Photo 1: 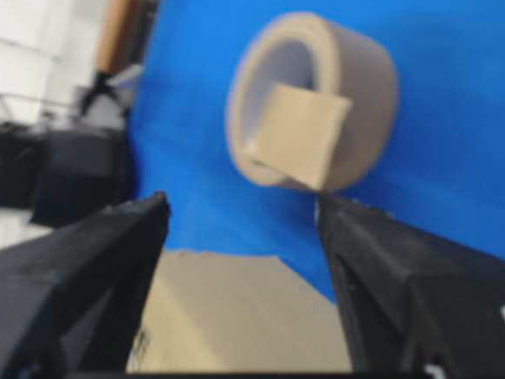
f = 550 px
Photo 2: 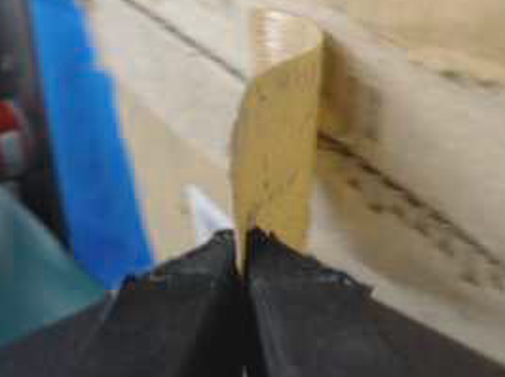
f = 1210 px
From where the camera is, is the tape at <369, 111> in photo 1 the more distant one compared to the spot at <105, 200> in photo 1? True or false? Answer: False.
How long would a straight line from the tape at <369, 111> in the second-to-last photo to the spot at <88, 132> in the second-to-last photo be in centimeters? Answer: Approximately 41.8 centimetres.
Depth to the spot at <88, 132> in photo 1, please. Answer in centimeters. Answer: Roughly 63.5 centimetres from the viewpoint.
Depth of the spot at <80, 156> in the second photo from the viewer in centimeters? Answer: About 70.1 centimetres from the camera.
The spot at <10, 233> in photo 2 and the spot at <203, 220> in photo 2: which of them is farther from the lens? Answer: The spot at <10, 233> in photo 2 is the more distant one.
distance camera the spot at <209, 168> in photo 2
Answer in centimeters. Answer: I'd estimate 24.1 centimetres.
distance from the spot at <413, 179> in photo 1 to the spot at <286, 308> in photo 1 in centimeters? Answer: Just about 9.6 centimetres.
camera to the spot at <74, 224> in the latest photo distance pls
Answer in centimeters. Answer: I'd say 75.9 centimetres.
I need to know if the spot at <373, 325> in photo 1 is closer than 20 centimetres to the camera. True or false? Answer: True.
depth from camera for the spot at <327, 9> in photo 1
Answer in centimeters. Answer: Its depth is about 37.9 centimetres.
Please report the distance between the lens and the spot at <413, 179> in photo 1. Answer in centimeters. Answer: Roughly 29.4 centimetres.
